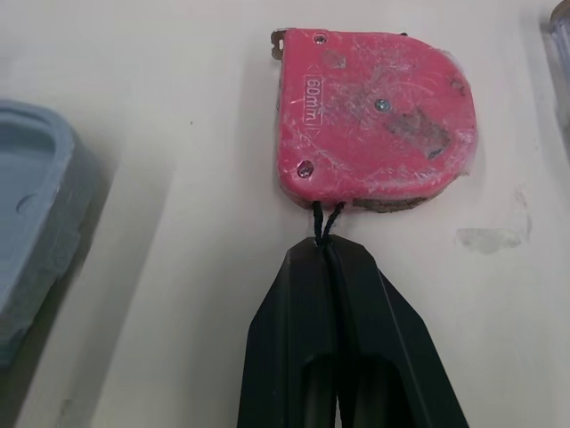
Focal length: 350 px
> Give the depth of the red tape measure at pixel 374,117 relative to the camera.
10.6 cm
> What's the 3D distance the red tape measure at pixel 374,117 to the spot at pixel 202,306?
7.4 cm
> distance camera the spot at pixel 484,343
9.4 cm
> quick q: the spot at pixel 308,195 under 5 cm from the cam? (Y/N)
N
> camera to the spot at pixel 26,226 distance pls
8.4 cm
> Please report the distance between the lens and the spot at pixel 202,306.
9.6 cm
